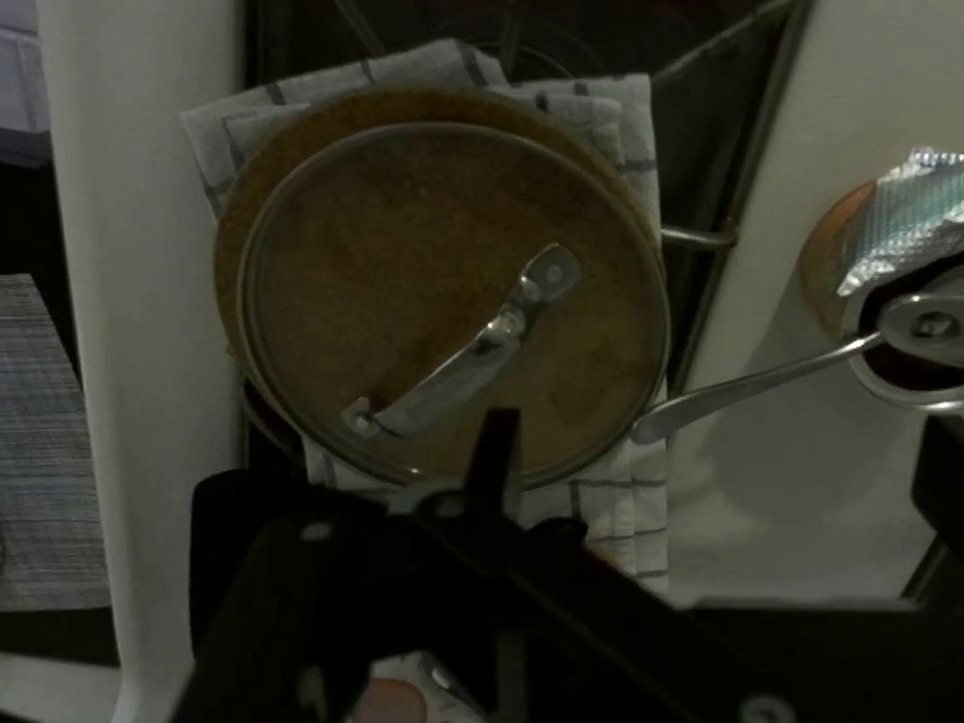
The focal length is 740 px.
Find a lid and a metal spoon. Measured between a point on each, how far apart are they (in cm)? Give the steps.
Lid: pixel (402, 227), depth: about 27.4 cm
Metal spoon: pixel (670, 415), depth: about 31.8 cm
Difference in the image plane: about 12.8 cm
Depth difference = 31.8 - 27.4 = 4.4 cm
Straight-line distance = sqrt(difference in the image plane^2 + depth difference^2) = sqrt(12.8^2 + 4.4^2) = 13.5 cm
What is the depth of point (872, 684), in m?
0.084
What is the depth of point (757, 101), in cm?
31.1
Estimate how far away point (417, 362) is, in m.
0.303
